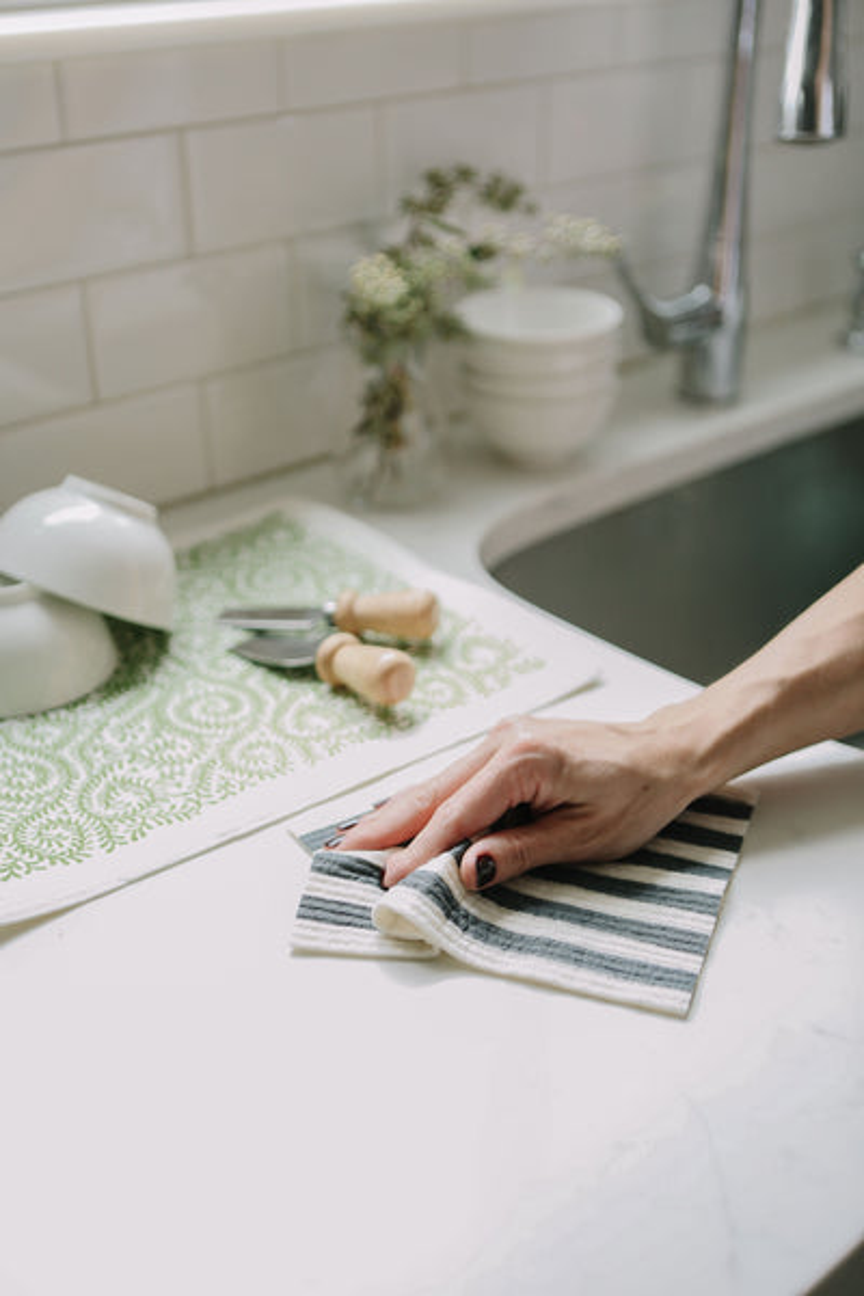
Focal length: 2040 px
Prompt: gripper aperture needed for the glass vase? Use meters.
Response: 0.06 m

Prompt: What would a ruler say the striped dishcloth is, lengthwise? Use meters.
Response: 0.21 m

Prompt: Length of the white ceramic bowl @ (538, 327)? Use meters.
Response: 0.11 m

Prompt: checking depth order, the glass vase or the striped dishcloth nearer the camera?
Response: The striped dishcloth

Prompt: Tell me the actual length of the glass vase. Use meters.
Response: 0.11 m

